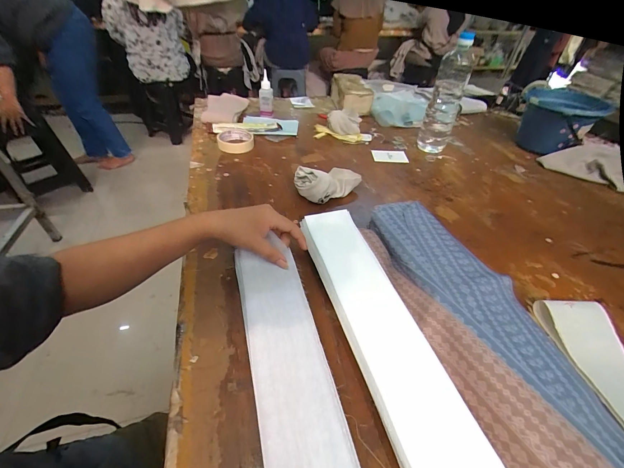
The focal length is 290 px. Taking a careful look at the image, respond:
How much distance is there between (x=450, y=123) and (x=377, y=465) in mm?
712

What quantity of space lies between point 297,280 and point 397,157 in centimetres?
49.9

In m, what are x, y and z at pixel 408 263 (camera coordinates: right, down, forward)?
(0.134, 0.041, 0.399)

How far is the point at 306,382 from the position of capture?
12.19 inches

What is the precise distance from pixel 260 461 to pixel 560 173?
870mm

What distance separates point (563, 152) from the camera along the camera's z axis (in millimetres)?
729

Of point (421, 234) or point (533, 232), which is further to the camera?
point (533, 232)

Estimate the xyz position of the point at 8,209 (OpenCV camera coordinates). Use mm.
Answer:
(-1342, -109, 1274)

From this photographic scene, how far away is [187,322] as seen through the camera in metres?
0.374

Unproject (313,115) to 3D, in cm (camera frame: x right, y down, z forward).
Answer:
(0.3, -38.5, 93.2)

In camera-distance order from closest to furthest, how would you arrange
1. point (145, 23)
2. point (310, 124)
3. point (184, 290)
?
point (184, 290) < point (310, 124) < point (145, 23)

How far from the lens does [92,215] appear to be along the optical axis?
184.8 centimetres

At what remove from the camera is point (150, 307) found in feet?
3.881

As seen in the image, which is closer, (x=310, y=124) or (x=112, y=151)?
(x=310, y=124)

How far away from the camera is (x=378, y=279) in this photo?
379 mm

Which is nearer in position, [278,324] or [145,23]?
[278,324]

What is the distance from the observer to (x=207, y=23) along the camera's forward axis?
5.453 ft

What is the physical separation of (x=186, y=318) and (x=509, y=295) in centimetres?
41.0

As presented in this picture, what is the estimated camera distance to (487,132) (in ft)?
2.892

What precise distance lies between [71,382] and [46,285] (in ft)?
3.023

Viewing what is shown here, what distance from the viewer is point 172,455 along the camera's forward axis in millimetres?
272

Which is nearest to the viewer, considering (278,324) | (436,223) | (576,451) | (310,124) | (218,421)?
(576,451)

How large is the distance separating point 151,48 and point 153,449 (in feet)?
7.461
